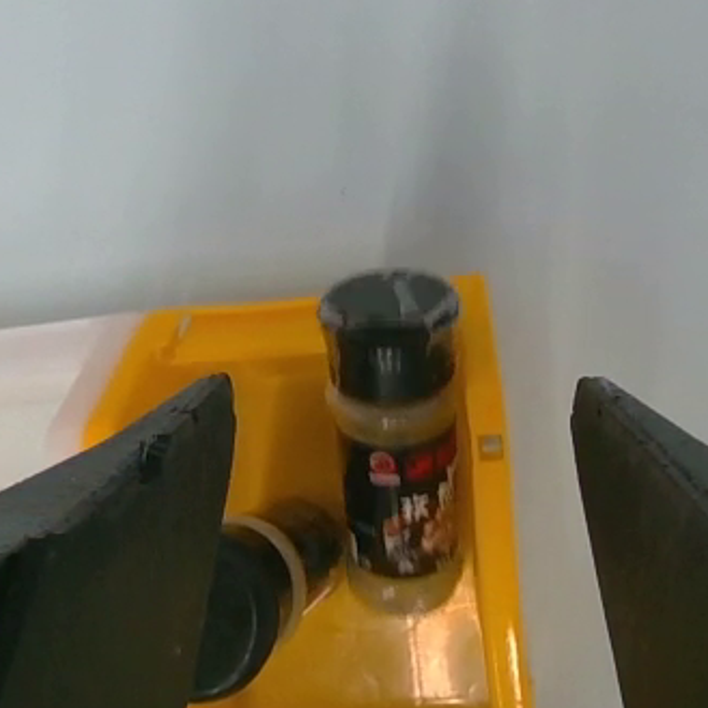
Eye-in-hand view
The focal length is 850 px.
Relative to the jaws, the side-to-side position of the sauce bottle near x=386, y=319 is 0.4 centimetres to the left.
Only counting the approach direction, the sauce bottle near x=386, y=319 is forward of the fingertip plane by 4.4 centimetres.
